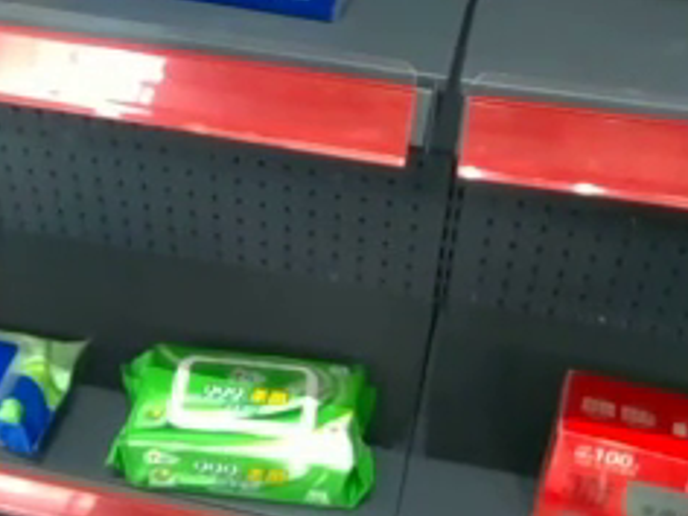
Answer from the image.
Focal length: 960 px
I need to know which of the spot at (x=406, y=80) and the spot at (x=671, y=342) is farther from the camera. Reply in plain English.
Of the spot at (x=406, y=80) and the spot at (x=671, y=342), the one with the larger depth is the spot at (x=671, y=342).

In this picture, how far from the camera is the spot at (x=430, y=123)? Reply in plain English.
In camera coordinates, the spot at (x=430, y=123) has a depth of 0.474 m.

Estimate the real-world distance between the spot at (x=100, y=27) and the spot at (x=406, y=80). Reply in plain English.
The estimated distance from the spot at (x=406, y=80) to the spot at (x=100, y=27) is 0.157 m.

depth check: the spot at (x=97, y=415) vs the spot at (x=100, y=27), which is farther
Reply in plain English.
Given the spot at (x=97, y=415) and the spot at (x=100, y=27), the farther one from the lens is the spot at (x=97, y=415).

